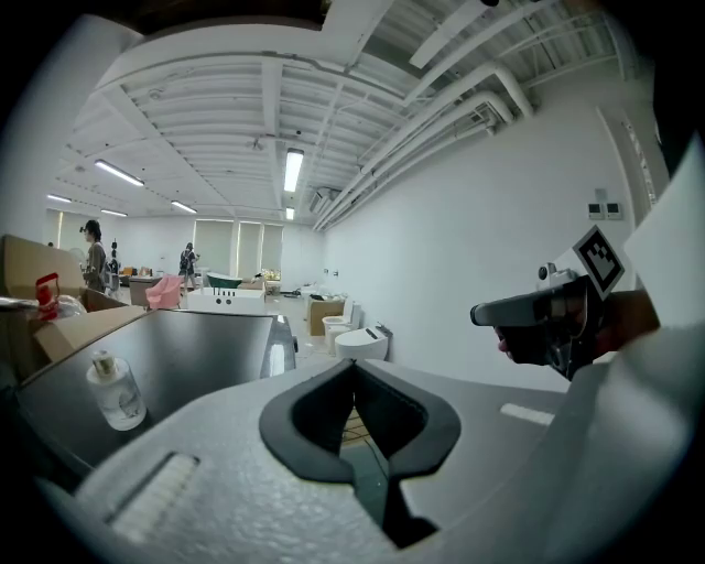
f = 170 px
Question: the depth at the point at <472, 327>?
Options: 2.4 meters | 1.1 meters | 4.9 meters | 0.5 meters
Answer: 1.1 meters

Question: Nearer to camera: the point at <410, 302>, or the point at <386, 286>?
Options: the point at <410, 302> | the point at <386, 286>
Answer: the point at <410, 302>

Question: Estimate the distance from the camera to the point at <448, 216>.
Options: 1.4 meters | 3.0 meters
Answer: 1.4 meters

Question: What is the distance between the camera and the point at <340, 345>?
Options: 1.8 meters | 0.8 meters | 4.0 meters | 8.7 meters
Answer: 1.8 meters

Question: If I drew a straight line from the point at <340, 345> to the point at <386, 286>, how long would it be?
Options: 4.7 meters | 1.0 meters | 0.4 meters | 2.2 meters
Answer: 1.0 meters

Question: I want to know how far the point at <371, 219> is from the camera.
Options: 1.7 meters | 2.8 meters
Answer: 2.8 meters

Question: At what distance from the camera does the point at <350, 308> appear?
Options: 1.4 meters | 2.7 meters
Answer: 2.7 meters

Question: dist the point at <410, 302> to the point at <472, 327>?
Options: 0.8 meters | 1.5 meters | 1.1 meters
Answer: 0.8 meters

